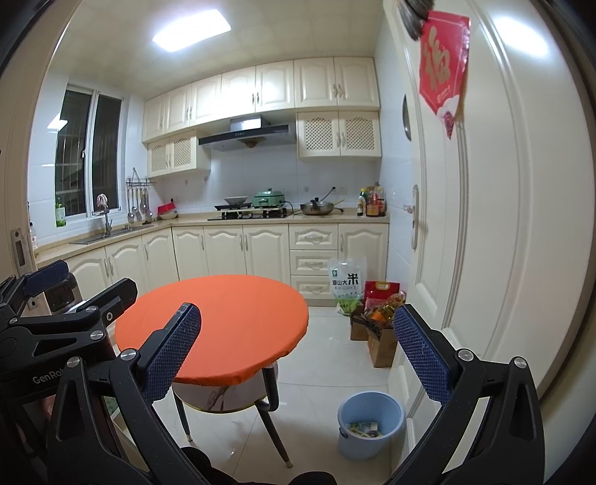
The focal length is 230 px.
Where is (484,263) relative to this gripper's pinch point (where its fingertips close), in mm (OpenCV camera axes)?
(374, 9, 220)

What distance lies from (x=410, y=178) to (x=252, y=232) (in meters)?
1.430

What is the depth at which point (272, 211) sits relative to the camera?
2206mm

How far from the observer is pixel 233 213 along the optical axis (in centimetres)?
231.6

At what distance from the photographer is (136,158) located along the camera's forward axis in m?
2.364

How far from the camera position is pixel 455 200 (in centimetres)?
47.4

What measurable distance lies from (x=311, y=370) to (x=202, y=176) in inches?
100.70

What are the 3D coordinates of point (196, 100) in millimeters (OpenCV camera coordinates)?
(-1147, -1605, 2108)

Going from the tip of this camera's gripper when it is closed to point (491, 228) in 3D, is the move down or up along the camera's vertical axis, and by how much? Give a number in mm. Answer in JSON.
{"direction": "up", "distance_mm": 59}

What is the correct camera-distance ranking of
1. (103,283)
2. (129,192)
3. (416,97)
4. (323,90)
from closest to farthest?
(416,97), (103,283), (323,90), (129,192)

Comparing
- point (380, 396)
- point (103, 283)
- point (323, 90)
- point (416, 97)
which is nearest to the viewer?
point (416, 97)

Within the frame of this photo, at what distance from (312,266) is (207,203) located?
1642mm

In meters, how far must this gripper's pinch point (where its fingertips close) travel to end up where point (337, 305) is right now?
2.044

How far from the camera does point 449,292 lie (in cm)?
48.8

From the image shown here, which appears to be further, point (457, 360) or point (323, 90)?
point (323, 90)

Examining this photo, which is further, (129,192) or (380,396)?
(129,192)

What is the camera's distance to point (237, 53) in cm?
165.6

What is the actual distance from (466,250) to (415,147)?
481 mm

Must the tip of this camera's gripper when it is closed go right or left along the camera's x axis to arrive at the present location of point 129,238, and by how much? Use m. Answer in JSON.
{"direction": "left", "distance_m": 1.505}

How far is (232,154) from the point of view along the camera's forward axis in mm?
2604

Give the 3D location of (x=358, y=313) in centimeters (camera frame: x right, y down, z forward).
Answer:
(46.5, 55.4, 164.8)

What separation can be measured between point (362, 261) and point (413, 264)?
1080 mm

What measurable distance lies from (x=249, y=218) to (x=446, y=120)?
1.907 metres

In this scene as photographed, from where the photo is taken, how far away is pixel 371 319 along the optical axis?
4.362 feet

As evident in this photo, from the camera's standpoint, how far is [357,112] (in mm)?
1898

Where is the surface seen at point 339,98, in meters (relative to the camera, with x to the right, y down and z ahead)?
(0.392, -1.301, 1.803)

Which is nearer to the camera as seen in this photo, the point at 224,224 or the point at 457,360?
the point at 457,360
